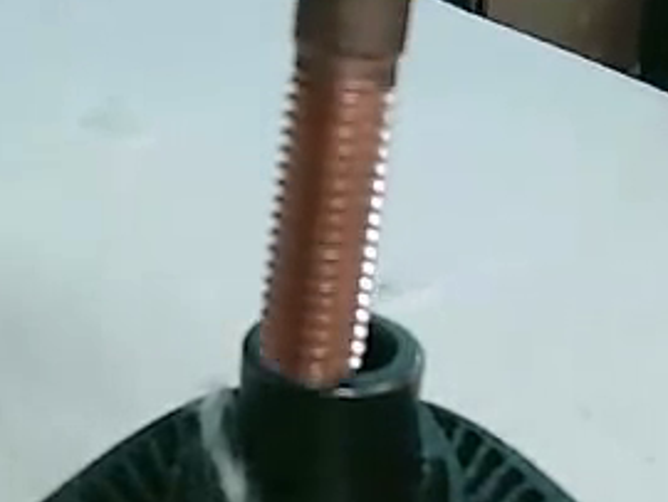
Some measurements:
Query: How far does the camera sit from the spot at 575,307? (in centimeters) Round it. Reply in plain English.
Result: The distance between the lens and the spot at 575,307 is 35cm.
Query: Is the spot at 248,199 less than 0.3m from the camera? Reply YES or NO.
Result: NO
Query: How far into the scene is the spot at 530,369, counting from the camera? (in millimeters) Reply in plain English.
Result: In this image, the depth of the spot at 530,369 is roughly 322mm.
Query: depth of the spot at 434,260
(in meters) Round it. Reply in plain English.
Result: The spot at 434,260 is at a depth of 0.36m.
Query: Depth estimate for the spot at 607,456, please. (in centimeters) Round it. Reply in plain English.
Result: The distance between the lens and the spot at 607,456 is 30cm.
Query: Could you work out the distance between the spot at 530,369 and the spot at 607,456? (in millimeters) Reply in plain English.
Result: Measured in 3D, the distance from the spot at 530,369 to the spot at 607,456 is 36mm.
